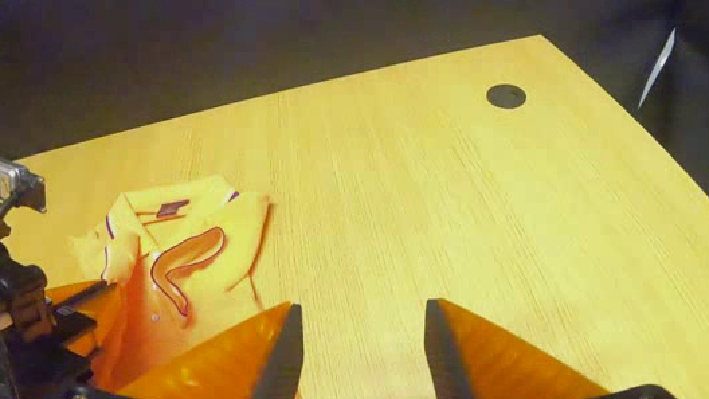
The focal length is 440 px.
**Question:** Of the two, the point at <122, 206> and the point at <211, 261>, which is closest to the camera?
**Answer:** The point at <211, 261>

**Question:** At what distance from the camera does the point at <606, 102> appear?
**Answer:** About 0.504 m

**Question:** What's the camera depth reading for the point at <600, 100>?
**Answer:** About 0.510 m

**Question:** At what distance from the camera does the point at <612, 110> appear?
**Answer:** About 0.489 m

